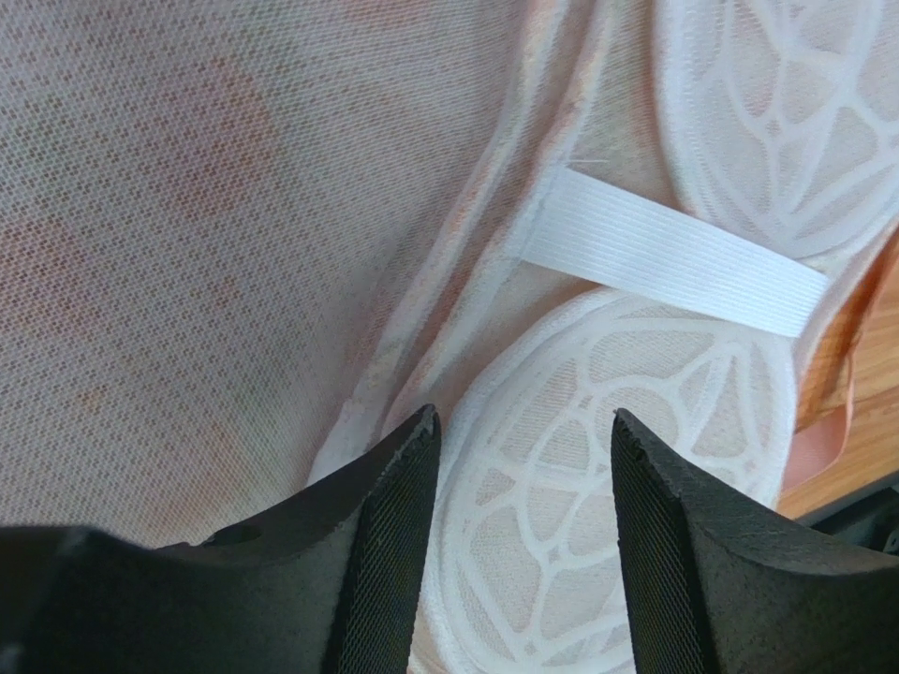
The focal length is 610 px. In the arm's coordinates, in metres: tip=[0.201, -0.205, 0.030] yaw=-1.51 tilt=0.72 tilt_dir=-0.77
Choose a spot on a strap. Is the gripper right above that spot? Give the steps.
Strap: pixel (612, 240)
Spot straight below the gripper: (496, 397)
Error right in the image ≈ 0.029 m
Error up in the image ≈ 0.041 m
Image right, in the arm's axes = (cos(yaw), sin(yaw)) = (cos(-1.51), sin(-1.51)) = (0.061, -0.998)
Image up, in the arm's axes = (-sin(yaw), cos(yaw)) = (0.998, 0.061)
Move = error right × image right + error up × image up = 0.029 × (0.061, -0.998) + 0.041 × (0.998, 0.061) = (0.043, -0.026) m
New position = tip + move = (0.201, -0.205) + (0.043, -0.026) = (0.244, -0.231) m
Length of the move = √(0.043² + (-0.026)²) = 0.050 m
Lined up (within 0.02 m)? 0.050 ≥ 0.02, so no
